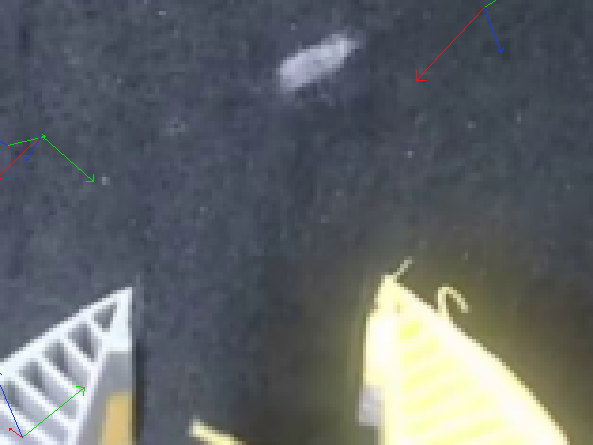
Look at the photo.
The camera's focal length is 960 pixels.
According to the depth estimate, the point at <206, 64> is 15.9 cm from the camera.
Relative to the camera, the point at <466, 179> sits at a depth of 15.1 cm.
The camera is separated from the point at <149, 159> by 15.8 cm.
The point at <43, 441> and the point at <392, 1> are 9.1 cm apart.
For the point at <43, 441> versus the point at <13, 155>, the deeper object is the point at <13, 155>.
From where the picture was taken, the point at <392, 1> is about 15.7 cm away.
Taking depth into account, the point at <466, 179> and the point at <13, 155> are 7.5 cm apart.
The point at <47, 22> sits 16.4 cm from the camera.
